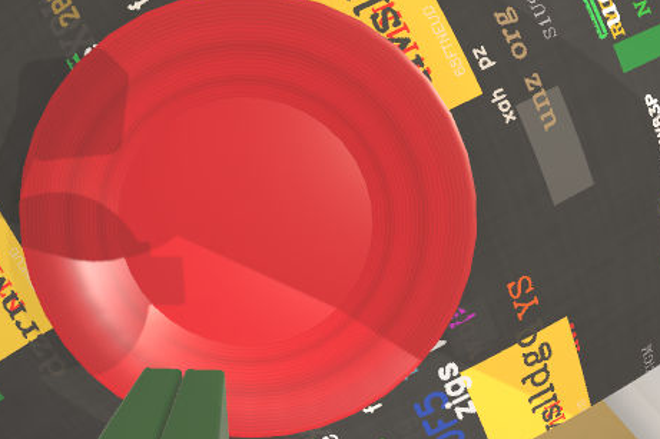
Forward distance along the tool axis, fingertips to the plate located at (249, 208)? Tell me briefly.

Estimated 135 mm.

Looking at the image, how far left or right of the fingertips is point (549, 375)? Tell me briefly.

Should be 164 mm right.

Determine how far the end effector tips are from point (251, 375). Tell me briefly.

Close to 145 mm.

